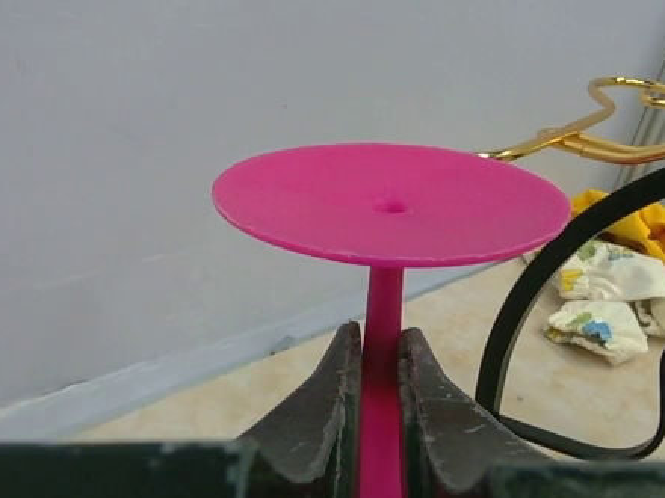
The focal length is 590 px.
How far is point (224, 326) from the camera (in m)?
0.46
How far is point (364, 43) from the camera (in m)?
0.43
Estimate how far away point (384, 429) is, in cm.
12.4
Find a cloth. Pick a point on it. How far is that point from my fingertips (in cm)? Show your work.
Where the fingertips would meet: at (383, 342), depth ≈ 14.9 cm
Cloth: at (605, 326), depth ≈ 54.1 cm
Ahead = object depth − fingertip depth = 54.1 − 14.9 = 39.2 cm
Right of the fingertips ≈ 20.7 cm
Down from the fingertips ≈ 3.6 cm
Total distance = √(ahead² + right² + down²) = √(39.2² + 20.7² + 3.6²) = 44.5 cm
